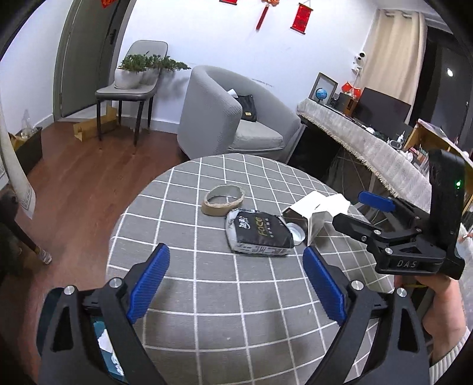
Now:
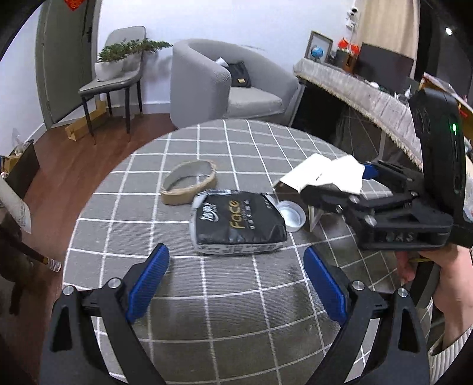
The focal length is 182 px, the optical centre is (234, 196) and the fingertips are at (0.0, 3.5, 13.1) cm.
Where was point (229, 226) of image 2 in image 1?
[258, 233]
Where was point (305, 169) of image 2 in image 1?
[307, 202]
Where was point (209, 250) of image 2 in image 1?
[243, 249]
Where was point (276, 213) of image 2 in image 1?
[287, 229]
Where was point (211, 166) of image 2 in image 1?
[240, 191]
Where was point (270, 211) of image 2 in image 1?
[282, 227]
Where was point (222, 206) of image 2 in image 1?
[251, 220]
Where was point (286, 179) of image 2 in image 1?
[293, 207]
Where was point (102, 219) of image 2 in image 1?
[150, 217]
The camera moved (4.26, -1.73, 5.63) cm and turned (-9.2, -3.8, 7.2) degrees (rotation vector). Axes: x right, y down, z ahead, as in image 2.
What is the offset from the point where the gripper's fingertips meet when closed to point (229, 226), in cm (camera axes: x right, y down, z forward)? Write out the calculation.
In image 1: (258, 233)
Lens distortion: small
With the camera's turn undone = (258, 233) rotated by (9.2, 3.8, -7.2) degrees = (272, 200)
Shift in x = 272 - 229 = 43 px
Pixels from centre = 272 - 234 = 38 px
Depth = (focal length × move right - pixels from centre × move ahead) / shift = (182 × 4.26 - 38 × 5.63) / 43 = (775.32 - 213.94) / 43 = 561.38 / 43 = 13.1 cm
Right of the camera = (x - centre x) × depth / focal length = (229 - 234) × 13.1 / 182 = -0.4 cm
Down from the camera = (y - centre y) × depth / focal length = (226 - 196) × 13.1 / 182 = 2.2 cm
Offset = (right, down, depth) - fingertips = (-0.4, 2.2, 13.1) - (0.0, 3.5, 13.1) = (-0.4, -1.3, 0.0) cm
Between the fingers? maybe
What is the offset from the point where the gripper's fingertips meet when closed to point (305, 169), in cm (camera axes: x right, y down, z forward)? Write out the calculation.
In image 1: (307, 202)
Lens distortion: small
With the camera's turn undone = (307, 202) rotated by (9.2, 3.8, -7.2) degrees = (321, 162)
Shift in x = 321 - 305 = 16 px
Pixels from centre = 321 - 234 = 87 px
Depth = (focal length × move right - pixels from centre × move ahead) / shift = (182 × 4.26 - 87 × 5.63) / 16 = (775.32 - 489.81) / 16 = 285.51 / 16 = 17.8 cm
Right of the camera ≈ 7.3 cm
Down from the camera ≈ -2.8 cm
Offset = (right, down, depth) - fingertips = (7.3, -2.8, 17.8) - (0.0, 3.5, 13.1) = (7.3, -6.3, 4.7) cm
Between the fingers? no
